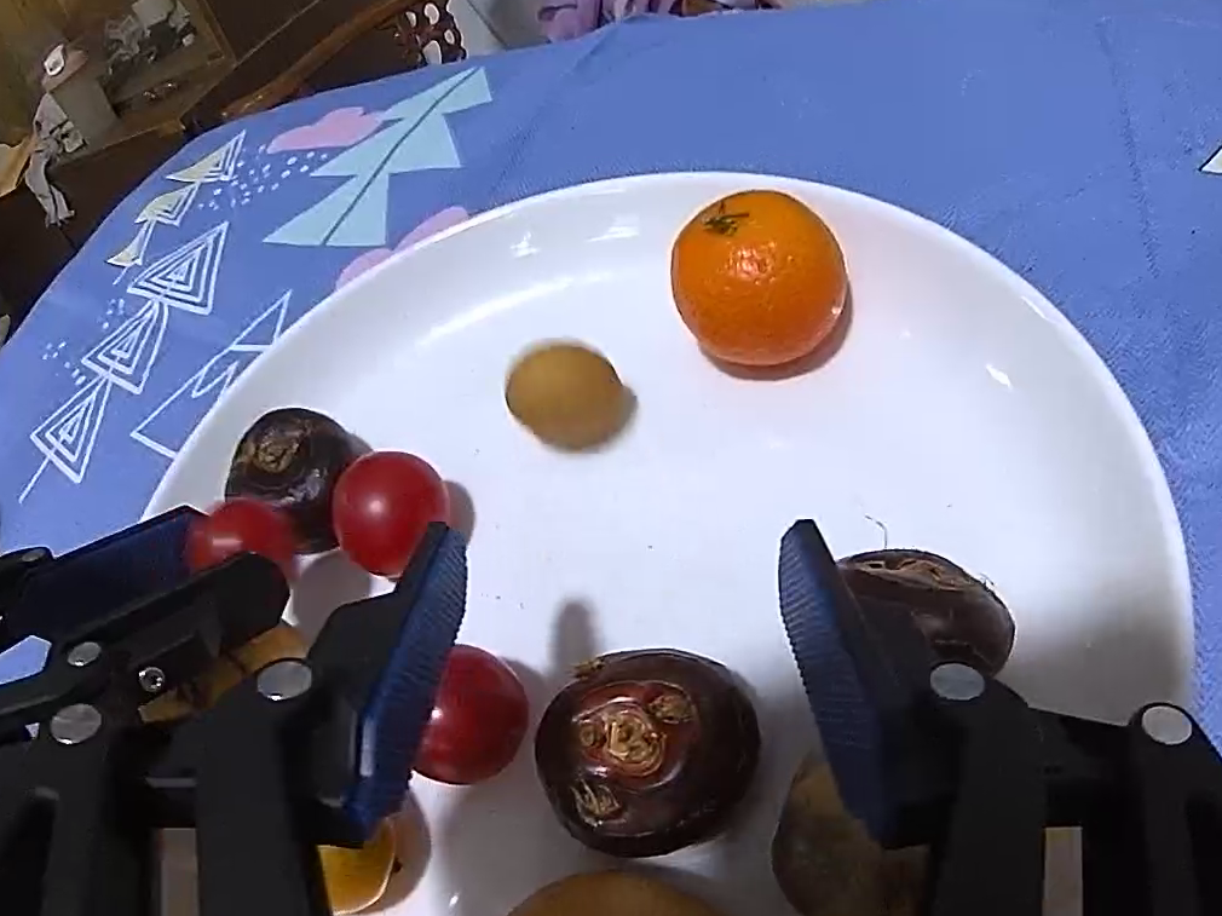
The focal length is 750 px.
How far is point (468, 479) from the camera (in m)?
0.20
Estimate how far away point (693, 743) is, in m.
0.12
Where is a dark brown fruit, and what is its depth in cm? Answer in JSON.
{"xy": [651, 744], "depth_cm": 11.8}
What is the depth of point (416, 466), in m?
0.18
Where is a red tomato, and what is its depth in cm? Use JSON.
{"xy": [476, 729], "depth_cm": 12.8}
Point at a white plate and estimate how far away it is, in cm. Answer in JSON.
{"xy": [960, 422], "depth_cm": 16.4}
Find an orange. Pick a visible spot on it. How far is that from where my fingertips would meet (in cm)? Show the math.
Where the fingertips would meet: pixel (631, 555), depth ≈ 12.9 cm
Orange: pixel (758, 270), depth ≈ 17.7 cm
Ahead = object depth - fingertip depth = 17.7 - 12.9 = 4.8 cm
Right of the fingertips ≈ 3.1 cm
Down from the fingertips ≈ -5.6 cm
Distance = sqrt(ahead^2 + right^2 + down^2) = sqrt(4.8^2 + 3.1^2 + (-5.6)^2) = 8.0 cm
